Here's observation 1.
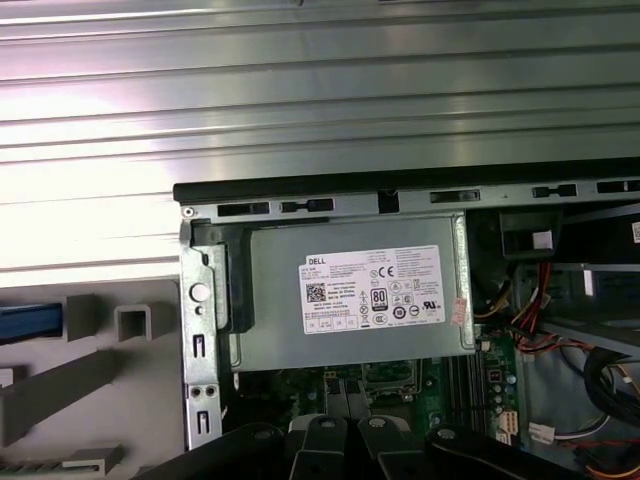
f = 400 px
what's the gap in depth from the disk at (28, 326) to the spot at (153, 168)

The difference in camera distance, the spot at (153, 168) minus the disk at (28, 326), is 8.6 cm.

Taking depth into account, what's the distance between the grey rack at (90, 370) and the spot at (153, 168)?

As the crow flies, the grey rack at (90, 370) to the spot at (153, 168) is 18.7 cm.

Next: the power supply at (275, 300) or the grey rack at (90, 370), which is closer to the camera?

When the power supply at (275, 300) and the grey rack at (90, 370) are compared by distance to the camera, the closer is the power supply.

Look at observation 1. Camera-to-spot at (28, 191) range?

The spot at (28, 191) has a depth from the camera of 37.3 cm.

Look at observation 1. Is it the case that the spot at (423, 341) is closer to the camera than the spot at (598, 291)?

yes

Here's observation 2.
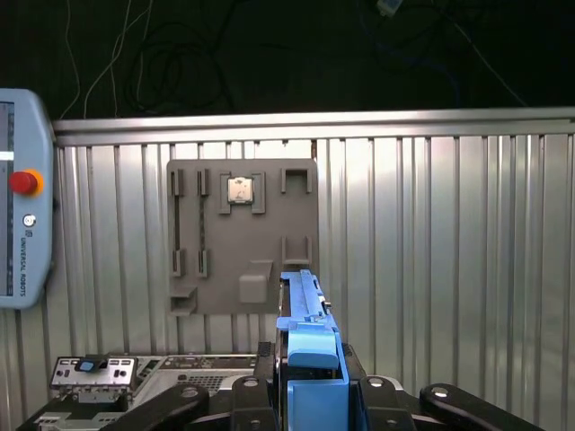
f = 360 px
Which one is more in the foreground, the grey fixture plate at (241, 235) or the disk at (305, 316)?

The grey fixture plate at (241, 235) and the disk at (305, 316) differ in depth, and the closer of them is the disk.

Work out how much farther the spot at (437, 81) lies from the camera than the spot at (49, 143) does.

Relative to the camera, the spot at (437, 81) is deeper than the spot at (49, 143) by 84.0 cm.

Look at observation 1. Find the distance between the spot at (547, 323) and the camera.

From where the picture was taken, the spot at (547, 323) is about 32.1 cm away.

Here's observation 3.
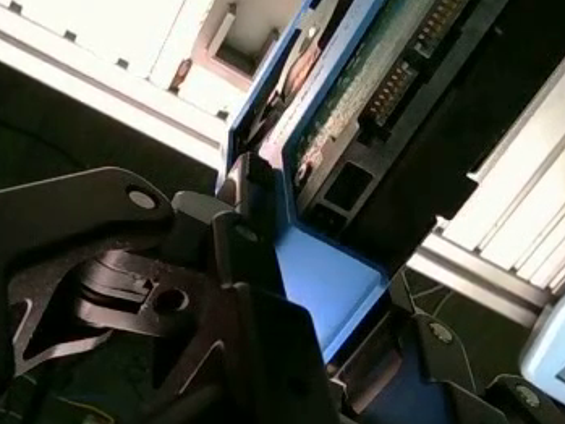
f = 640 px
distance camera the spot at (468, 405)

Along the camera's viewing axis, the spot at (468, 405) is 10.2 cm out.

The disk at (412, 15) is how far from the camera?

Judging by eye, the disk at (412, 15) is 12.8 cm from the camera.

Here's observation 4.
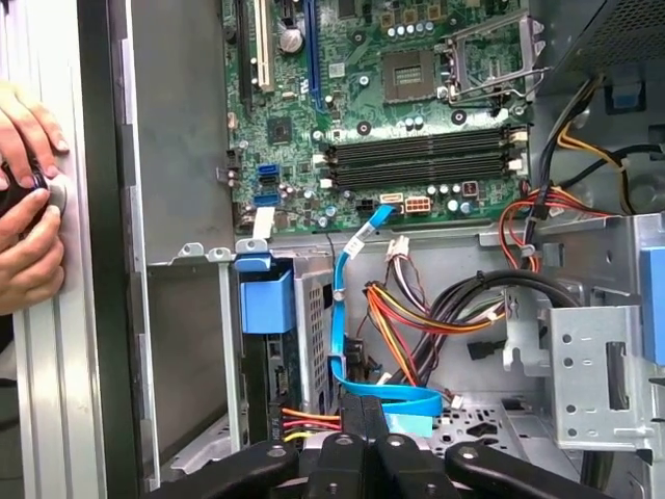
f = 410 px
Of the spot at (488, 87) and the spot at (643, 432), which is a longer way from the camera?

In terms of distance to the camera, between the spot at (488, 87) and the spot at (643, 432) the larger belongs to the spot at (488, 87).

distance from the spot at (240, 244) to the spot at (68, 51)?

In the real scene, the spot at (240, 244) and the spot at (68, 51) are separated by 36.6 cm, point to point.

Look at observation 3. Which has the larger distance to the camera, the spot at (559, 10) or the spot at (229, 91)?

Of the pair the spot at (559, 10) and the spot at (229, 91), the one farther out is the spot at (229, 91).

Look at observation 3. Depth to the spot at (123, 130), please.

The camera depth at the spot at (123, 130) is 134.4 cm.

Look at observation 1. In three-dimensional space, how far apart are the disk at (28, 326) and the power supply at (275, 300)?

The real-world distance between the disk at (28, 326) and the power supply at (275, 300) is approximately 21.0 cm.

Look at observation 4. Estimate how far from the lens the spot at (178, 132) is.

The spot at (178, 132) lies at roughly 29.2 cm from the camera.

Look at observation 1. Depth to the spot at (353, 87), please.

Seen from the camera, the spot at (353, 87) lies at a depth of 38.4 cm.

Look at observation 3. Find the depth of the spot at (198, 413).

From the lens, the spot at (198, 413) is about 8.0 cm away.

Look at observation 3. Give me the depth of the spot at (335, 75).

The picture puts the spot at (335, 75) at a depth of 16.0 cm.

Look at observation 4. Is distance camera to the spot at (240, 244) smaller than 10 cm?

no

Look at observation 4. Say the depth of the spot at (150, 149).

The estimated depth of the spot at (150, 149) from the camera is 26.1 cm.

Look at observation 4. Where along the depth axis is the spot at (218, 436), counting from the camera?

The distance between the camera and the spot at (218, 436) comes out to 25.6 cm.

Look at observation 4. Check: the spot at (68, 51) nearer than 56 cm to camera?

yes

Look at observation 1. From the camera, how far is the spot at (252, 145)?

The camera is separated from the spot at (252, 145) by 38.0 cm.

